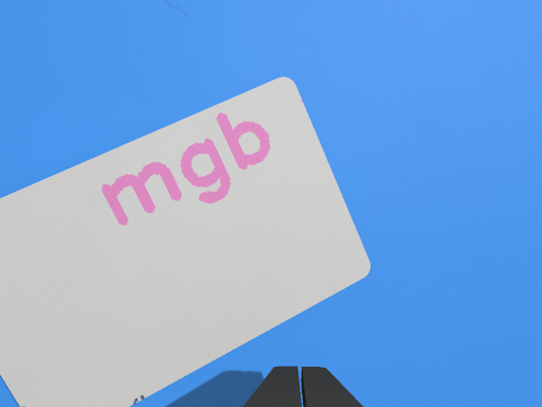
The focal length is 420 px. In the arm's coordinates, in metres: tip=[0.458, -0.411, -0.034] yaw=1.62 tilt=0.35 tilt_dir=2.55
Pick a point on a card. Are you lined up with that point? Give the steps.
Card: pixel (169, 252)
Spot straight below the gripper: (281, 344)
Offset right in the image ~ -0.028 m
Offset up in the image ~ 0.023 m
Image right, in the arm's axes = (cos(yaw), sin(yaw)) = (cos(1.62), sin(1.62)) = (-0.049, 0.999)
Image up, in the arm's axes = (-sin(yaw), cos(yaw)) = (-0.999, -0.049)
Move = offset right * image right + offset up * image up = -0.028 * (-0.049, 0.999) + 0.023 * (-0.999, -0.049) = (-0.022, -0.029) m
New position = tip + move = (0.458, -0.411) + (-0.022, -0.029) = (0.436, -0.440) m
Length of the move = sqrt((-0.022)**2 + (-0.029)**2) = 0.036 m
Lined up (within 0.02 m)? 0.036 >= 0.02, so no
